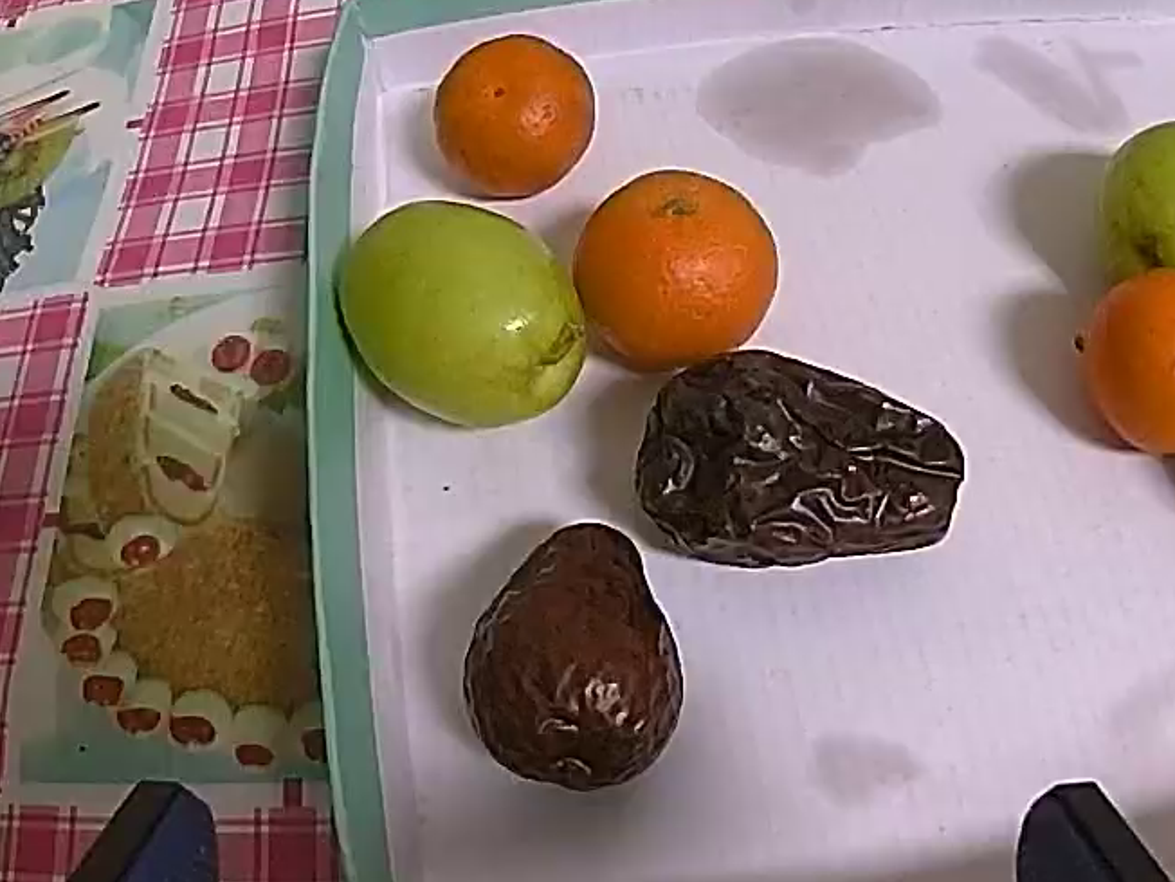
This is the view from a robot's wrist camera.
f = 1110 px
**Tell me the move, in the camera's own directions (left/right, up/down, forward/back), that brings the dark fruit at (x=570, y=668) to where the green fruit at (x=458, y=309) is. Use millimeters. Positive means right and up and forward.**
(-21, +59, +29)

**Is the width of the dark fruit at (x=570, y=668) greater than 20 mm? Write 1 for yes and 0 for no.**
1

